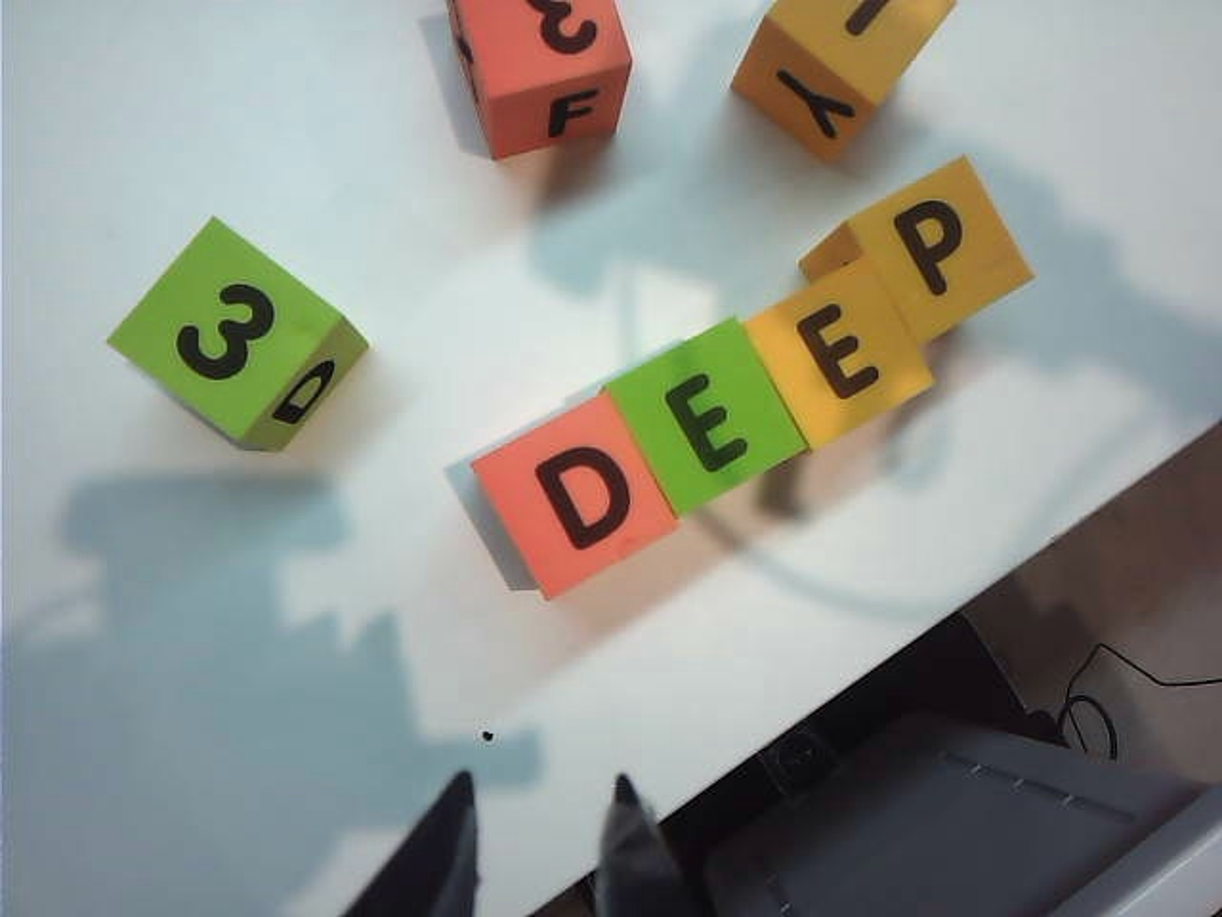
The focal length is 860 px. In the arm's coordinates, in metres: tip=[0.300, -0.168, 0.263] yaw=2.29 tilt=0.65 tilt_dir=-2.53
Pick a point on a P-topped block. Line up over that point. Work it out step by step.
P-topped block: at (545, 62)
Where the gripper would land: (548, 647)
Gap right in the picture: about -0.008 m
Gap up in the picture: about 0.192 m
Picture right, in the arm's axes = (cos(yaw), sin(yaw)) = (cos(2.29), sin(2.29)) = (-0.659, 0.752)
Picture up, in the arm's axes = (-sin(yaw), cos(yaw)) = (-0.752, -0.659)
Move = gap right * picture right + gap up * picture up = -0.008 * (-0.659, 0.752) + 0.192 * (-0.752, -0.659) = (-0.139, -0.133) m
Target = tip + move = (0.300, -0.168) + (-0.139, -0.133) = (0.161, -0.301) m
Distance to move = sqrt((-0.139)^2 + (-0.133)^2) = 0.192 m
Lined up before moving (within 0.02 m)? 0.192 >= 0.02, so no
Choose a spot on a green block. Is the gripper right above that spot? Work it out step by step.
Green block: at (707, 415)
Where the gripper would land: (548, 647)
Gap right in the picture: about 0.049 m
Gap up in the picture: about 0.081 m
Picture right, in the arm's axes = (cos(yaw), sin(yaw)) = (cos(2.29), sin(2.29)) = (-0.659, 0.752)
Picture up, in the arm's axes = (-sin(yaw), cos(yaw)) = (-0.752, -0.659)
Move = gap right * picture right + gap up * picture up = 0.049 * (-0.659, 0.752) + 0.081 * (-0.752, -0.659) = (-0.093, -0.017) m
Target = tip + move = (0.300, -0.168) + (-0.093, -0.017) = (0.207, -0.185) m
Distance to move = sqrt((-0.093)^2 + (-0.017)^2) = 0.095 m
Lined up (within 0.02 m)? 0.095 >= 0.02, so no
